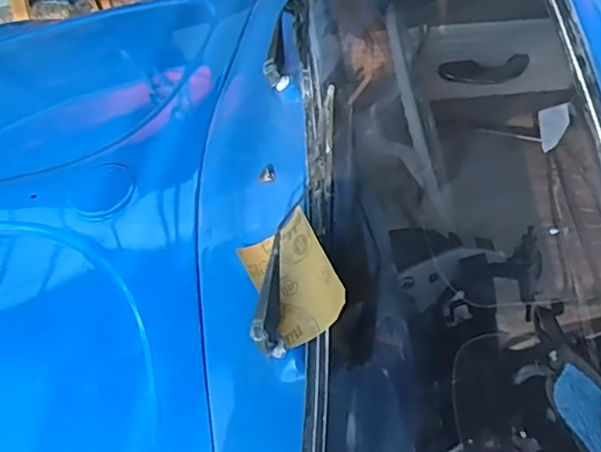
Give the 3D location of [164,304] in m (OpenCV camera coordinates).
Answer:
(-0.162, 0.093, 0.678)

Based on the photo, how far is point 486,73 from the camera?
1302 mm

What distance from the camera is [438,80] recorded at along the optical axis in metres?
1.33

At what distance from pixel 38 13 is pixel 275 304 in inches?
78.98

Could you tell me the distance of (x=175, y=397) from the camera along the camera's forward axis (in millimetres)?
614

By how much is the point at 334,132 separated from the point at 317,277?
193 millimetres

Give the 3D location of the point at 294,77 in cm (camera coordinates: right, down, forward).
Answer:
(-0.8, -21.4, 81.9)

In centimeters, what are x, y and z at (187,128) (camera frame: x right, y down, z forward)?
(-21.1, -18.2, 106.5)

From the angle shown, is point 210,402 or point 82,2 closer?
point 210,402

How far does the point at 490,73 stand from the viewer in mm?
1302

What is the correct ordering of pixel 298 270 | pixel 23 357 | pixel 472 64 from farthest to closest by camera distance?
pixel 472 64 > pixel 23 357 > pixel 298 270

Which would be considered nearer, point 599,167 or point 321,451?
point 599,167

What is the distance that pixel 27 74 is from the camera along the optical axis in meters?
1.63

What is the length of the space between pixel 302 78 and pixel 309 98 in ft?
0.13

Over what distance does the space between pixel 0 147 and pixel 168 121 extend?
1082mm

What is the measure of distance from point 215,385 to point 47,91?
1331 millimetres

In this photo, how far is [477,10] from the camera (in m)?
1.16

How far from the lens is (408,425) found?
50.93 inches

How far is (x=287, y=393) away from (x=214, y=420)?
0.08 m

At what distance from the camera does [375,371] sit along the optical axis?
1.22 m

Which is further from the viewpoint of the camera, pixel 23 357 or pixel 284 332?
pixel 23 357

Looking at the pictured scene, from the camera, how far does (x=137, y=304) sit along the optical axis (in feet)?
2.24

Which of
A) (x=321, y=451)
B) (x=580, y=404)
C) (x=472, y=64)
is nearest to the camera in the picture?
(x=580, y=404)
